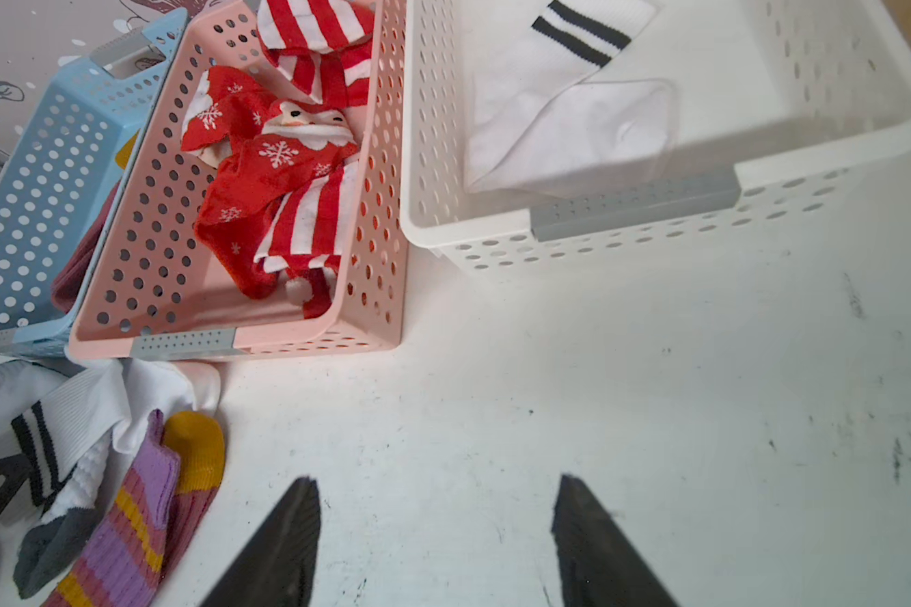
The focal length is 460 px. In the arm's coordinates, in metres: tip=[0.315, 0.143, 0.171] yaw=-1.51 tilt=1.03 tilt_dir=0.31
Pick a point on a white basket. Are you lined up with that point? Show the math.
White basket: pixel (909, 115)
Where the gripper would land if it went straight down: (559, 512)
Gap right in the image ≈ 0.151 m
Gap up in the image ≈ 0.115 m
Image right, in the arm's axes = (cos(yaw), sin(yaw)) = (cos(-1.51), sin(-1.51)) = (0.061, -0.998)
Image up, in the arm's axes = (-sin(yaw), cos(yaw)) = (0.998, 0.061)
Move = gap right × image right + gap up × image up = 0.151 × (0.061, -0.998) + 0.115 × (0.998, 0.061) = (0.124, -0.144) m
Target = tip + move = (0.315, 0.143) + (0.124, -0.144) = (0.439, -0.001) m
Length of the move = √(0.124² + (-0.144)²) = 0.190 m
Lined up (within 0.02 m)? 0.190 ≥ 0.02, so no
